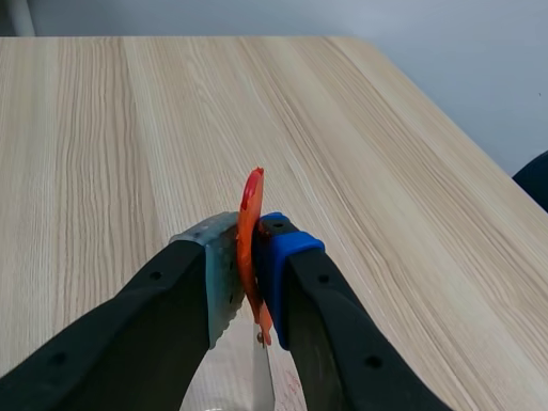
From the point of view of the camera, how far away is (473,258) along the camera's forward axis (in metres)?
0.371

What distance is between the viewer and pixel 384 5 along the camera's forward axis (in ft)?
2.134

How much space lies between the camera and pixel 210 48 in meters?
0.600

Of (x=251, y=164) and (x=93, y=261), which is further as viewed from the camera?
(x=251, y=164)

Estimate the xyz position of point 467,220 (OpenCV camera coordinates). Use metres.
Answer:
(0.193, 0.015, 0.408)

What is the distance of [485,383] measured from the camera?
28.5 cm

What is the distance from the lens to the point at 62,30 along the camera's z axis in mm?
836

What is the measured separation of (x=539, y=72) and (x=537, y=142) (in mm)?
128

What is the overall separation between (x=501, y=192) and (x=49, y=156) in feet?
1.522

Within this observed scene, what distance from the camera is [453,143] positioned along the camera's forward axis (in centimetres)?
50.6

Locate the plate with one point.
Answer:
(262, 376)

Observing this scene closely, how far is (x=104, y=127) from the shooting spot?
0.442 m

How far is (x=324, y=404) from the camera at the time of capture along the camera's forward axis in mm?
72

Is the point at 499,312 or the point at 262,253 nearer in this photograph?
the point at 262,253

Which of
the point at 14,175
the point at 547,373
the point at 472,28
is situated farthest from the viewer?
the point at 472,28

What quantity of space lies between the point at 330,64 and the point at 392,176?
247 millimetres

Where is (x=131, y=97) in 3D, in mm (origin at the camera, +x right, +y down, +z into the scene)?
(-162, -123, 488)

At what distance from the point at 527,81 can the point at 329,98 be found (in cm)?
35.6
